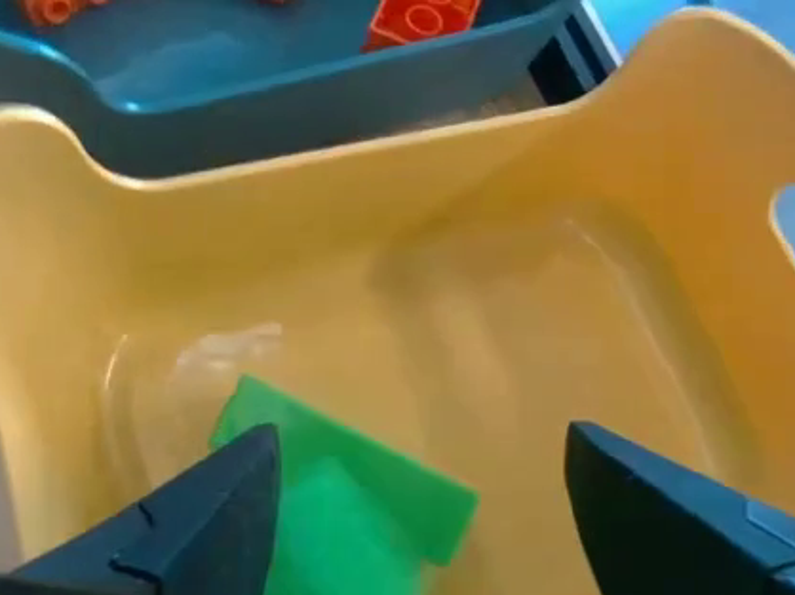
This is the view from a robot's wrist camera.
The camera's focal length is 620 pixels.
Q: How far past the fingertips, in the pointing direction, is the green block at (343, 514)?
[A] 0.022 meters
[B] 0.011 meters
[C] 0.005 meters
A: A
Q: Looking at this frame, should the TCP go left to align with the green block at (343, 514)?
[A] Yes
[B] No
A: A
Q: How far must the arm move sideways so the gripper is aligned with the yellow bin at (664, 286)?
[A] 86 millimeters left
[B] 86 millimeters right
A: B
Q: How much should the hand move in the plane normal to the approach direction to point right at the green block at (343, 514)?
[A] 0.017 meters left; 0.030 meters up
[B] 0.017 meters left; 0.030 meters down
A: B
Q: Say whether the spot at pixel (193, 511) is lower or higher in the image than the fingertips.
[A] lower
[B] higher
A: A
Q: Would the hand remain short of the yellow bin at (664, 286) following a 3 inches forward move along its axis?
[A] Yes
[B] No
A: A
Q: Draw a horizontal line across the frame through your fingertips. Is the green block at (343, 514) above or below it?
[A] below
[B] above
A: A
